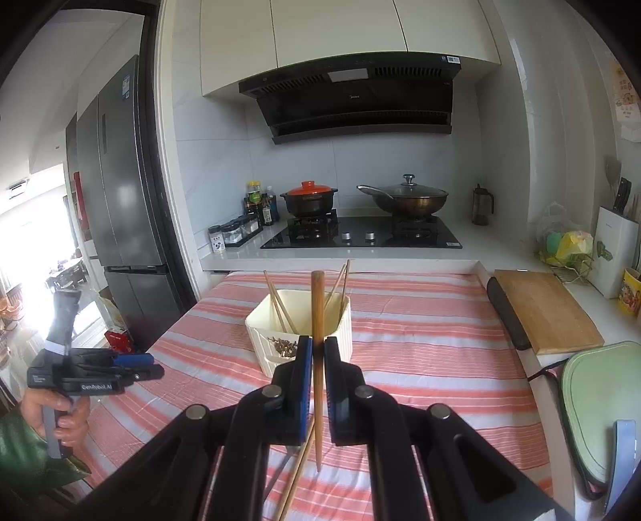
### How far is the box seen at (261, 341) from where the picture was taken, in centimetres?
39.1 centimetres

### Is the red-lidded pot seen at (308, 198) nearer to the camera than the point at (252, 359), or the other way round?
the point at (252, 359)

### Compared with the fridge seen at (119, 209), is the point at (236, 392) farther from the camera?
no

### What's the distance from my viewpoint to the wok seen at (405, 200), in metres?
0.801 metres

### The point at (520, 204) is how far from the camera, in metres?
0.641 metres

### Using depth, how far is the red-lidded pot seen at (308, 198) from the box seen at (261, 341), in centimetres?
71.1 centimetres

